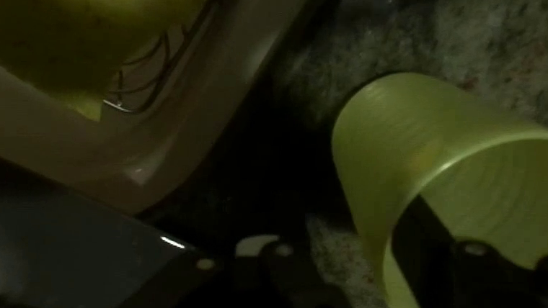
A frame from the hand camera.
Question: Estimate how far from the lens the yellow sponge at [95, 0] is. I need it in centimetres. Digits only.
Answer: 23.5

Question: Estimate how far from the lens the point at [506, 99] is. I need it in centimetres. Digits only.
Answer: 24.0

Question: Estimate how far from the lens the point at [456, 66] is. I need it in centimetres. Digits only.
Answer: 22.7

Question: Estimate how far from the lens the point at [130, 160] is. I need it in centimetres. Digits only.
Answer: 25.9

